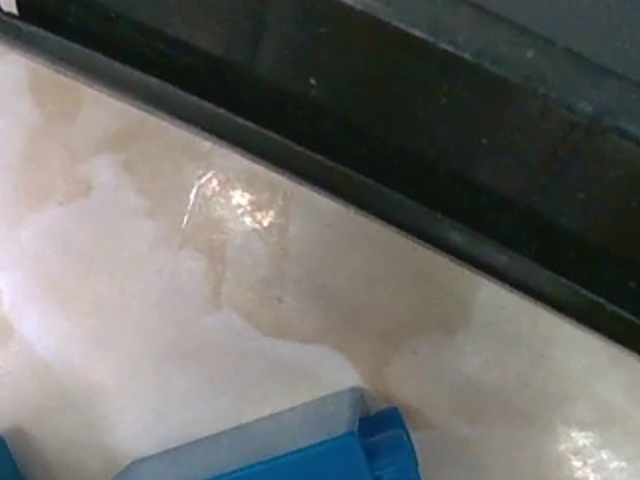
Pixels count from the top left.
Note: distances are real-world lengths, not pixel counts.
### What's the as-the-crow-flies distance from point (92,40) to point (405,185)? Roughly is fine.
37 millimeters

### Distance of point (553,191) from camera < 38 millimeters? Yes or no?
no

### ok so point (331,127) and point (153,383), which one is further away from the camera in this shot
point (153,383)

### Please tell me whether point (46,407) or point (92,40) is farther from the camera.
point (46,407)

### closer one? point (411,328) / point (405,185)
point (405,185)

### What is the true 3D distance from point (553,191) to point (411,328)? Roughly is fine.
43 millimeters

